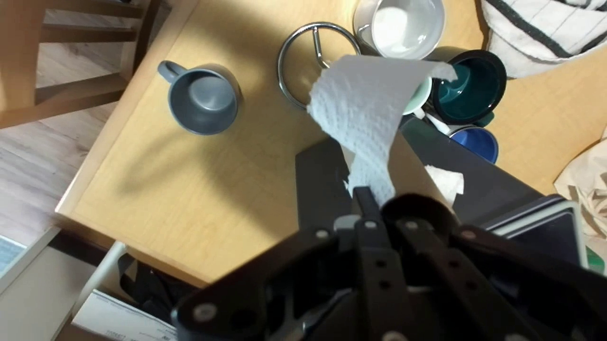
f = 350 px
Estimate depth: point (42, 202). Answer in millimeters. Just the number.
1417
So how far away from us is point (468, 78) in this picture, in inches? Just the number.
21.7
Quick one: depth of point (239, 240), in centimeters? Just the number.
66.4
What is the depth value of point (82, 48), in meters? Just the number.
1.099
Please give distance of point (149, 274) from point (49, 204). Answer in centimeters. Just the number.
74.7
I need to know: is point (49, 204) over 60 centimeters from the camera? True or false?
True
